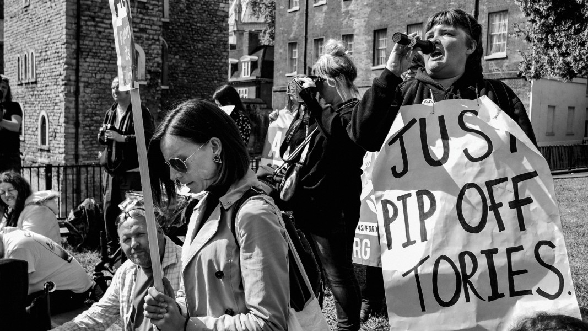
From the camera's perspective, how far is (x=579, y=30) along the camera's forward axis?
522 inches

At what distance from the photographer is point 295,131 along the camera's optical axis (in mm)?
3992

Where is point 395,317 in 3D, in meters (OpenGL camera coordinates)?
(0.43, -0.64, -2.32)

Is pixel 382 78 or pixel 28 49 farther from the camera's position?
pixel 28 49

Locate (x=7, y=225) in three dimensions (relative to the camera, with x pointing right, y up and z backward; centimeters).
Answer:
(-291, -61, -564)

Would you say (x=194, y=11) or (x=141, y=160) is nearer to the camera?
(x=141, y=160)

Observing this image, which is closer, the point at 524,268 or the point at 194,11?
the point at 524,268

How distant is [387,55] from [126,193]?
22396 mm

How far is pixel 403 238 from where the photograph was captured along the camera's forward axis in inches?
92.4

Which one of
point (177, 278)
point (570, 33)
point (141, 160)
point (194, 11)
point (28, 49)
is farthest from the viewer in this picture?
point (194, 11)

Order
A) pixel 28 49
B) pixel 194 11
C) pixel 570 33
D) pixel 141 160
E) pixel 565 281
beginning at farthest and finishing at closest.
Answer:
pixel 194 11, pixel 28 49, pixel 570 33, pixel 565 281, pixel 141 160

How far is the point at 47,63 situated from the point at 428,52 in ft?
68.1

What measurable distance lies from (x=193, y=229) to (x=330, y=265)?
5.91ft

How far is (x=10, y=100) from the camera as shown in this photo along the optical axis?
6.96 meters

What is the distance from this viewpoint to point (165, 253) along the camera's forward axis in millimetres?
3238

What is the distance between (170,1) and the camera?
26656 millimetres

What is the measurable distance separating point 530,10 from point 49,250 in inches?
521

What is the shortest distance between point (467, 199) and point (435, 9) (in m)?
23.3

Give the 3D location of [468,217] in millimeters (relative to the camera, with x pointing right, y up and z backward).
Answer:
(717, -212, -2273)

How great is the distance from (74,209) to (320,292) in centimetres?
598

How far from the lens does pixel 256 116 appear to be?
35719mm

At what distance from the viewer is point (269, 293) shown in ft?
5.51

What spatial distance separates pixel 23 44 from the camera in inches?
899
